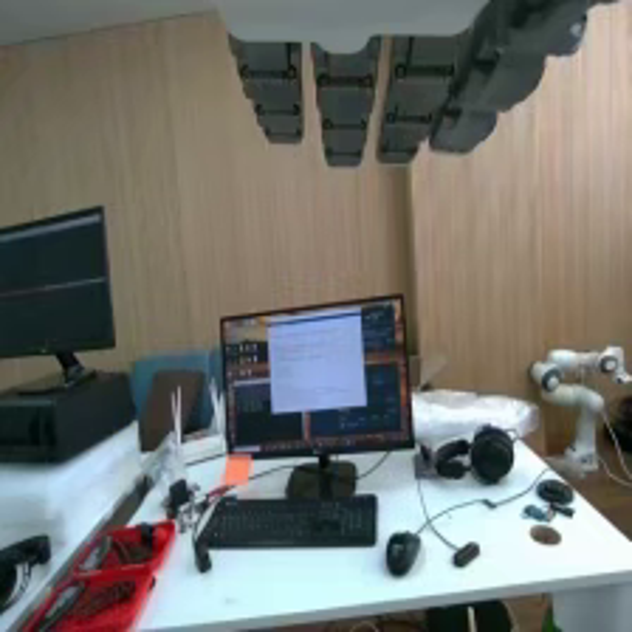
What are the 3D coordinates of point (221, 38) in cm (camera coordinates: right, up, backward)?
(-65.9, 139.5, -256.8)

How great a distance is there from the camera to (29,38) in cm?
260.4

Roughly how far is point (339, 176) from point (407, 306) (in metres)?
0.798

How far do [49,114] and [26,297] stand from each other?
197.1cm

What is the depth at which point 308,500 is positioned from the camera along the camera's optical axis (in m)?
1.012

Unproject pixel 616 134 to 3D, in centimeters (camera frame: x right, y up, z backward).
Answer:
(190.0, 87.4, -245.8)

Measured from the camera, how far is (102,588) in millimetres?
818

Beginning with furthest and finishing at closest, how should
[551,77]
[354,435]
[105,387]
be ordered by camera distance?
[551,77] → [105,387] → [354,435]

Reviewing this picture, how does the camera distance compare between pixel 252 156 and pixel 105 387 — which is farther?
pixel 252 156

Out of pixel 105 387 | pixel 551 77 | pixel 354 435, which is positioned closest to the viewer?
pixel 354 435

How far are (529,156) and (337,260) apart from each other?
1309 mm

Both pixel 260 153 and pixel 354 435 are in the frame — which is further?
pixel 260 153

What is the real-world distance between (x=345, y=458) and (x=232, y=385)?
1.275ft

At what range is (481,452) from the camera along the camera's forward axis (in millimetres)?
1007

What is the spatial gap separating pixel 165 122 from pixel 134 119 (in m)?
0.219

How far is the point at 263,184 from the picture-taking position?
2603 mm

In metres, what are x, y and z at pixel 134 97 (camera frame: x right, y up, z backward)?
(-1.267, 1.117, -2.615)

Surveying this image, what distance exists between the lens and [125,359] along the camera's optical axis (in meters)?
2.695

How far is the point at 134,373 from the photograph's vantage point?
8.459 feet

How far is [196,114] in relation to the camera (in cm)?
259.8

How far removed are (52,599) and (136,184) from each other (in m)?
2.272

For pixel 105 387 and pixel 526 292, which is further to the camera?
pixel 526 292

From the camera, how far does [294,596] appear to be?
760mm
